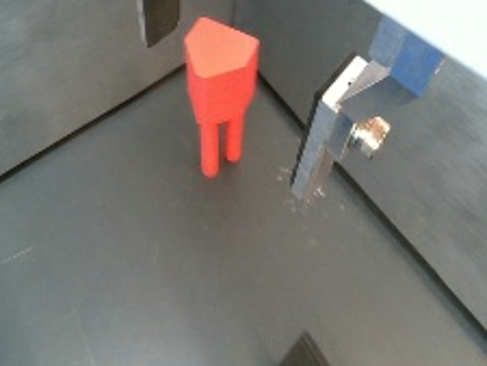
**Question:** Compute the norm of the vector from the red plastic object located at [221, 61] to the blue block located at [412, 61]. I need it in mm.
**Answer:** About 176 mm, straight-line.

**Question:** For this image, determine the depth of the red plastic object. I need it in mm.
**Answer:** I'd say 253 mm.

